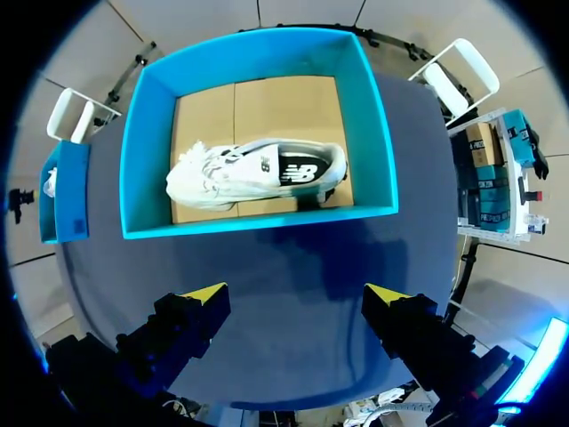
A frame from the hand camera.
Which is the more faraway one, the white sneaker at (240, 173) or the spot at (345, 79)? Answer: The spot at (345, 79) sits farther back.
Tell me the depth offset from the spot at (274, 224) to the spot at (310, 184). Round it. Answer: 0.03 metres behind.
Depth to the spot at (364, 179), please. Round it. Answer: I'd say 0.28 metres.
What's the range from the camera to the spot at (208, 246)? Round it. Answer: It's 0.33 metres away.
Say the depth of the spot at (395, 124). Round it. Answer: Around 0.33 metres.
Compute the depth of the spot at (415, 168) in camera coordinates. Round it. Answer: It's roughly 0.34 metres from the lens.
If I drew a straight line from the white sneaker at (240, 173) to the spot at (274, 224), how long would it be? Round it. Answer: Close to 0.09 metres.
